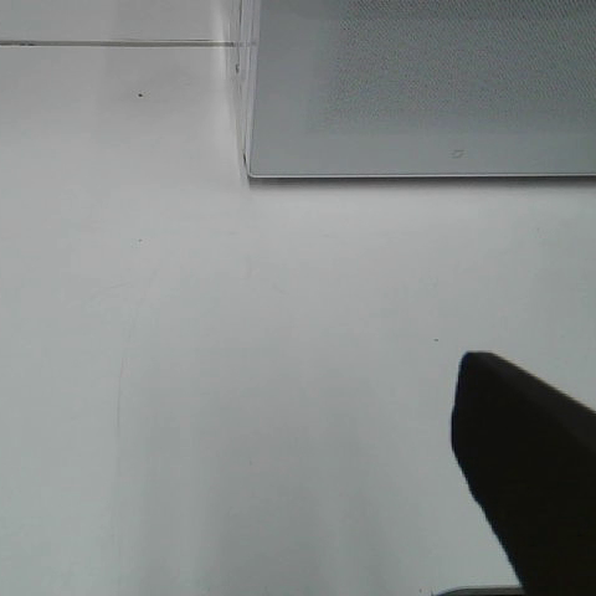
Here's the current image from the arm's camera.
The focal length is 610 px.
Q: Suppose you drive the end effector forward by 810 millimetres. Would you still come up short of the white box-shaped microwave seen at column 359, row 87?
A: Nope
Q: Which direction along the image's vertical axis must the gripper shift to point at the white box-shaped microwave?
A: Up
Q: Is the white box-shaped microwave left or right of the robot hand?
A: Right
